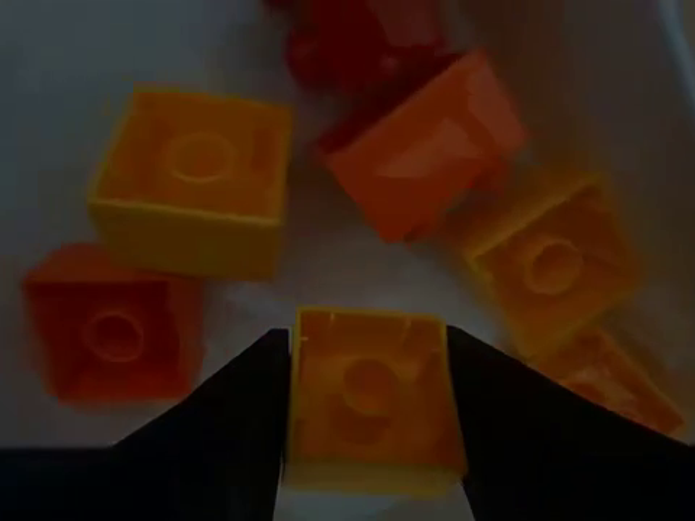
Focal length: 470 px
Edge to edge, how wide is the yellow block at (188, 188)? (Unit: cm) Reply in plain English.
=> Side to side, the width of the yellow block at (188, 188) is about 3.3 cm.
